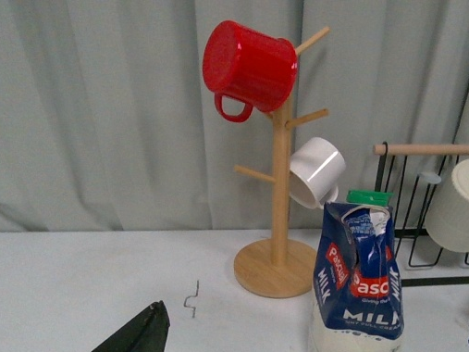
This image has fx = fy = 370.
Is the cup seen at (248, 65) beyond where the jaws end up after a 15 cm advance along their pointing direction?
yes
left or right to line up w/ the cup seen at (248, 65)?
left
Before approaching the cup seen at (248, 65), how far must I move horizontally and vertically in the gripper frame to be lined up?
left by 3.5 cm, up by 3.1 cm
